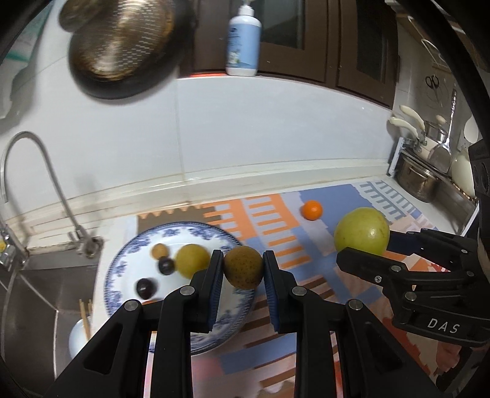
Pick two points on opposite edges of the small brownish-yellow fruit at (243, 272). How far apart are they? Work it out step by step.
Physical size ≈ 2.8 cm
Endpoints: (243, 245), (243, 289)
Apparent size = 289 - 245 = 44 px
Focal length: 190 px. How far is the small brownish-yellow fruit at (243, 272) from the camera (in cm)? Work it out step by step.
Distance from the camera = focal length * physical size / apparent size = 190 * 2.8 / 44 = 12.1 cm
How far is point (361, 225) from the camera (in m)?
0.124
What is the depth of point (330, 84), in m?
0.389
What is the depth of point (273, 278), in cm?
9.2
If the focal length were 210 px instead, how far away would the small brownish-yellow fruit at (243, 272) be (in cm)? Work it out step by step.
Distance from the camera = focal length * physical size / apparent size = 210 * 2.8 / 44 = 13.4 cm
